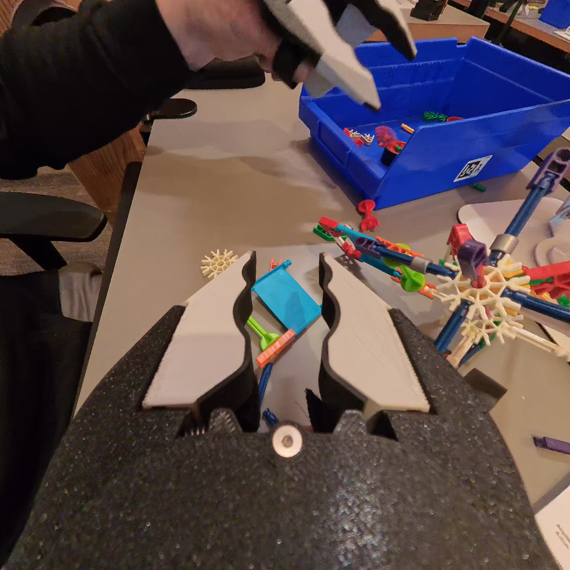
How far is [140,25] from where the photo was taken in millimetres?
227

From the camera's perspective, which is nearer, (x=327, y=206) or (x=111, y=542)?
(x=111, y=542)

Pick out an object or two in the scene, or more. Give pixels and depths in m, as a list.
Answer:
- bin (442,164): 0.270 m
- cream snowflake connector (218,262): 0.248 m
- green rod (262,333): 0.203 m
- light-blue panel (286,298): 0.224 m
- orange connector (275,351): 0.192 m
- colourful rod-and-connector model (474,289): 0.125 m

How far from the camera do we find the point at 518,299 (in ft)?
0.374

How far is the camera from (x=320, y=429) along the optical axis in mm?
178

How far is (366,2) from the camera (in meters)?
0.203

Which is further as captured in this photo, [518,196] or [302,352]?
[518,196]

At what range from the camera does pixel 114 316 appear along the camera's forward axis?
8.63 inches

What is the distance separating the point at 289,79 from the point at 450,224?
0.237 metres

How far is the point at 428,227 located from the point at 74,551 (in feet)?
1.124

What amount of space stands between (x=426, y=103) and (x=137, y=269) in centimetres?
52.6

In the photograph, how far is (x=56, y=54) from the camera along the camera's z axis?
0.236m

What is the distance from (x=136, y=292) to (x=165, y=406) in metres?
0.202

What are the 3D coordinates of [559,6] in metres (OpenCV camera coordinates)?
(1.562, -1.585, 1.362)

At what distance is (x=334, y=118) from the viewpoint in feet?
1.270

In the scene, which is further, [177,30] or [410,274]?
[177,30]

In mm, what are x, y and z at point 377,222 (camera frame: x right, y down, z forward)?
(104, -69, 274)

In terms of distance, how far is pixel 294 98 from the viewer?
46.5 centimetres
